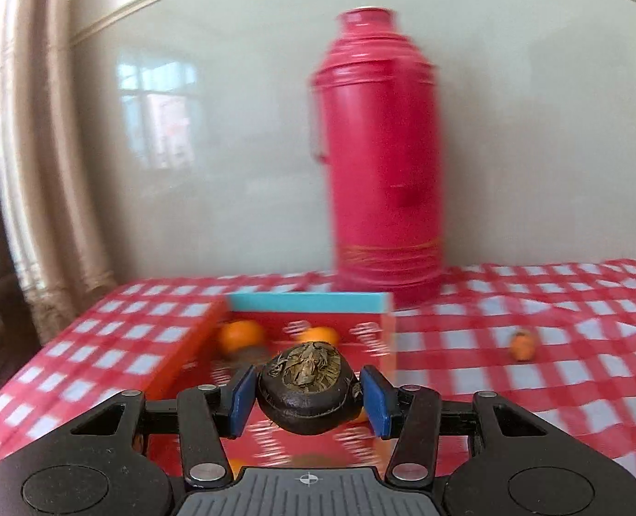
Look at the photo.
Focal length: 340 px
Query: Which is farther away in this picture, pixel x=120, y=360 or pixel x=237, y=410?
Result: Pixel x=120, y=360.
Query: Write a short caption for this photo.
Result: Gripper holding a dark round fruit
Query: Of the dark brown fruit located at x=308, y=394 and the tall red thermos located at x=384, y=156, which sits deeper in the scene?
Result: The tall red thermos.
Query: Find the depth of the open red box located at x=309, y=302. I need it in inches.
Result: ~13.0 inches.
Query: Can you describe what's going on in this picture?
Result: A black gripper with blue pads is holding a dark, round fruit with a dried leafy top. Behind it is a table with a checked cloth, where an open box with some orange fruit sits near a tall flask. A shiny, pale wall and a curtain are in the background.
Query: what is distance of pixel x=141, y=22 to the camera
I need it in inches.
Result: ~17.9 inches.
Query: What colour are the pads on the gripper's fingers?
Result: Blue
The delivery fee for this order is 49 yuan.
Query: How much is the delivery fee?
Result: 49 yuan
